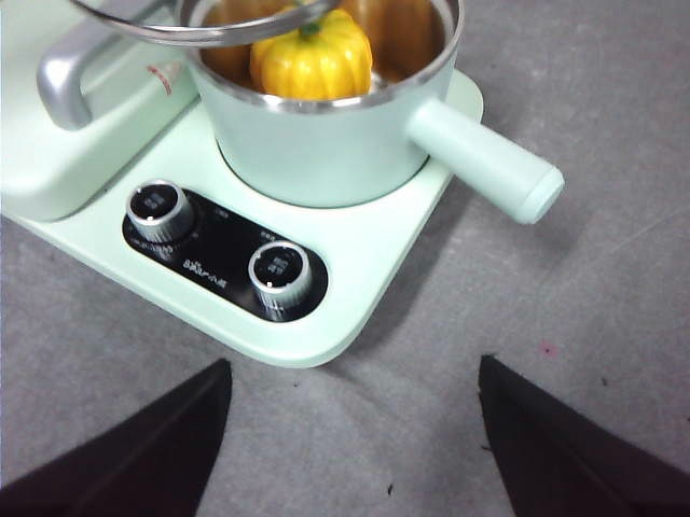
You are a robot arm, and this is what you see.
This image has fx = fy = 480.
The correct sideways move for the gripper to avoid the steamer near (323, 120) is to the right.
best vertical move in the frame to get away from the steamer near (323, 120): down
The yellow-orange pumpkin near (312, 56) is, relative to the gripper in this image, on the left.
